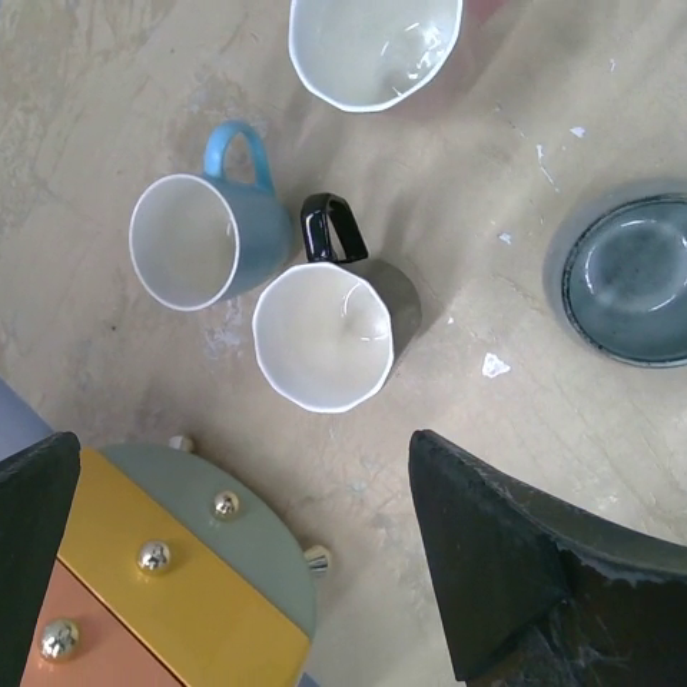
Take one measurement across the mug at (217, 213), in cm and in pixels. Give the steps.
Physical size ≈ 10.5 cm
Opposite edges: (129, 246), (274, 193)
Size in pixels = √((274 - 129)² + (246 - 193)²) = 154 px
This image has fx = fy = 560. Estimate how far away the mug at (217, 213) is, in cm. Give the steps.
Depth = focal length · physical size / size in pixels = 560 · 10.5 / 154 = 38.2 cm
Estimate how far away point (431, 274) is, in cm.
38.1
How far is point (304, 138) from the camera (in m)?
0.399
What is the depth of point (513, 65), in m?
0.331
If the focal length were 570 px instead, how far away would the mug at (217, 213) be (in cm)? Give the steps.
Depth = focal length · physical size / size in pixels = 570 · 10.5 / 154 = 38.9 cm
